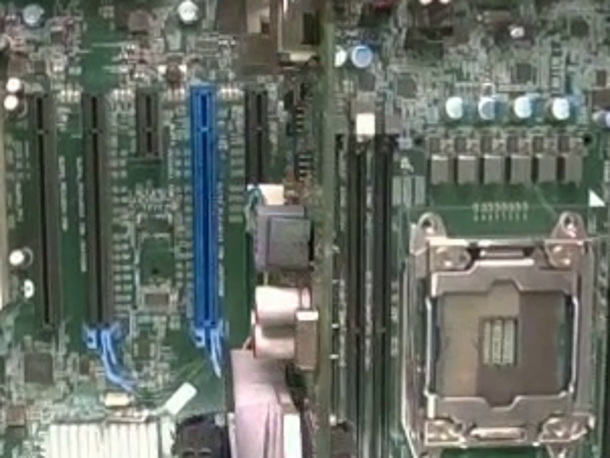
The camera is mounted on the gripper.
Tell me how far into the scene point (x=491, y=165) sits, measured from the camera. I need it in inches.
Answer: Roughly 12.3 inches.
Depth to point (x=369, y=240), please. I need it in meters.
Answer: Roughly 0.316 meters.
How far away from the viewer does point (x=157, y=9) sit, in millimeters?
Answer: Roughly 297 millimeters.
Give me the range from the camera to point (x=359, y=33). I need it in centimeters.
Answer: Roughly 30.8 centimeters.
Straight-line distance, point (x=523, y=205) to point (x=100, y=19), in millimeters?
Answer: Roughly 179 millimeters.
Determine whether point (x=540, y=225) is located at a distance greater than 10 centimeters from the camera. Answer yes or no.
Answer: Yes.
